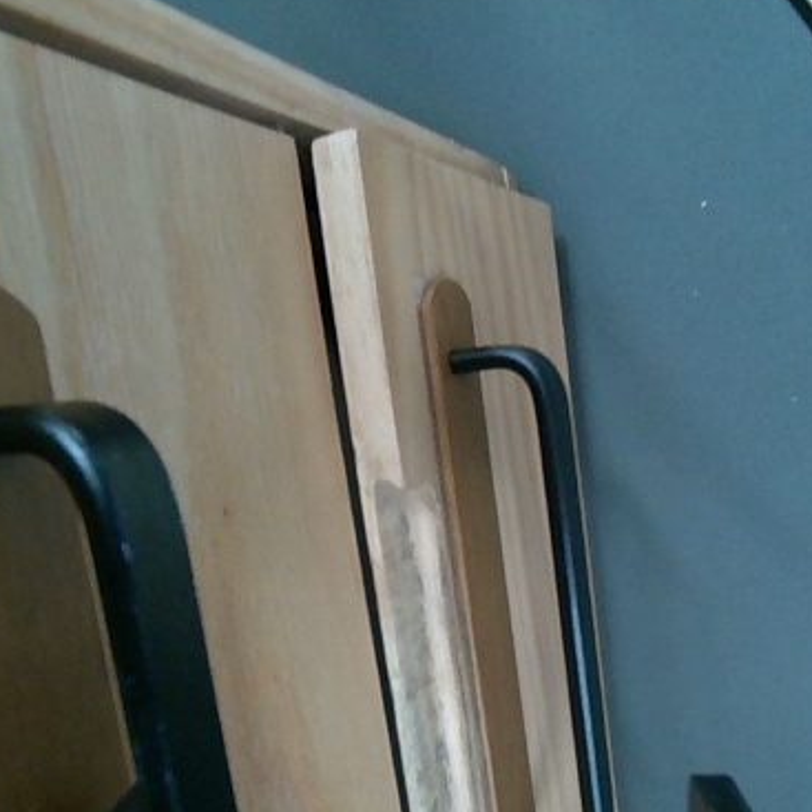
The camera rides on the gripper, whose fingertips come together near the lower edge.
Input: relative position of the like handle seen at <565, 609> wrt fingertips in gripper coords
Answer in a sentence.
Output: It needs 1.3 inches to the right, 0.3 inches up and 4.1 inches forward.
